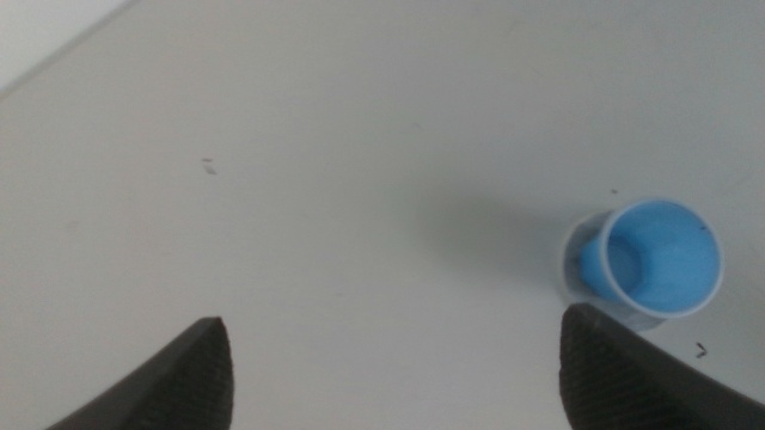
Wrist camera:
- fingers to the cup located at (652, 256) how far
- 33.3 cm
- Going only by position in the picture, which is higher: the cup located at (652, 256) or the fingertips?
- the cup located at (652, 256)
